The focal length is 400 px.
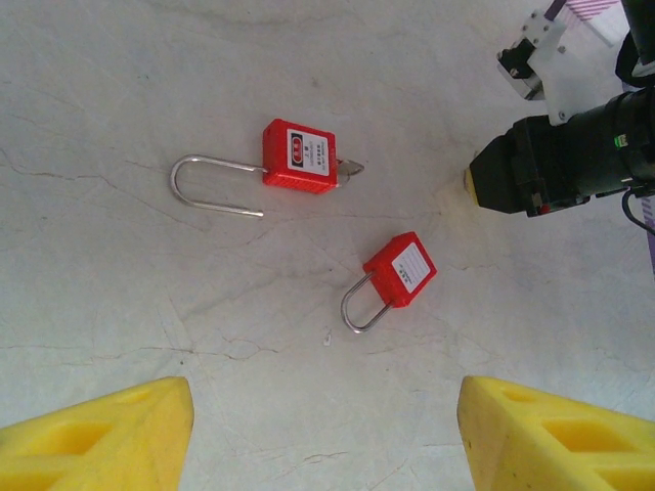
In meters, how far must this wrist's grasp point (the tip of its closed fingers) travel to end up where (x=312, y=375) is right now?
0.166

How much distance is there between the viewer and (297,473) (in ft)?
0.767

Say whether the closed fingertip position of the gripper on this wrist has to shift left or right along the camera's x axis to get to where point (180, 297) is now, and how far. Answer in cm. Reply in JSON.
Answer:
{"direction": "left", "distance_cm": 7.7}

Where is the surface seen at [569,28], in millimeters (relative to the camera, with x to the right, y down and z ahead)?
(381, -337, 612)

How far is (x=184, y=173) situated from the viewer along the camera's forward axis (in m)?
0.232

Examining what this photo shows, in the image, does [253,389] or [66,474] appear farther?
[253,389]

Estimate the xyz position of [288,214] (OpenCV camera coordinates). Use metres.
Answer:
(-0.022, -0.021, 0.265)

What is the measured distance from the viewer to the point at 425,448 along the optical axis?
0.290 m

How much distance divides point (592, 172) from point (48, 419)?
301 mm

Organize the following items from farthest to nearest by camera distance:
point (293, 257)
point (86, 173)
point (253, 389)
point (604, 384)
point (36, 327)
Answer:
point (604, 384), point (293, 257), point (253, 389), point (86, 173), point (36, 327)

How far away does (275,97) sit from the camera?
278mm

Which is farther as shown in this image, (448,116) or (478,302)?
(448,116)

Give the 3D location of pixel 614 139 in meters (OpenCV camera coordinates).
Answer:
(0.177, -0.065, 0.240)

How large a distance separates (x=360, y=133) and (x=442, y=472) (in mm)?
264

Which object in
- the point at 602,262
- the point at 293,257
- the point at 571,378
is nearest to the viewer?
the point at 293,257

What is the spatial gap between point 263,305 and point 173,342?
0.183 feet

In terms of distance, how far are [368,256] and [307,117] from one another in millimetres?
111

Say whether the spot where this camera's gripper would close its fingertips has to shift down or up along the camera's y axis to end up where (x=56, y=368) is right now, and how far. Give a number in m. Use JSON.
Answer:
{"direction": "down", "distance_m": 0.020}

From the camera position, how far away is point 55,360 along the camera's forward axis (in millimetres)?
181

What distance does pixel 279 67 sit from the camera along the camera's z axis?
286mm

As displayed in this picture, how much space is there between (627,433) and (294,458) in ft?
0.671

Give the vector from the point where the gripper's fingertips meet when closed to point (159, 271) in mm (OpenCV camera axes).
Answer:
(-87, -22, 121)

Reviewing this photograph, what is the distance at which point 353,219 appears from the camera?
29.5cm

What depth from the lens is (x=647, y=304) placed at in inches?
22.28

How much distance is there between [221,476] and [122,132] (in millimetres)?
192

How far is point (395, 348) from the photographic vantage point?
29.3 cm

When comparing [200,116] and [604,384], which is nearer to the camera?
[200,116]
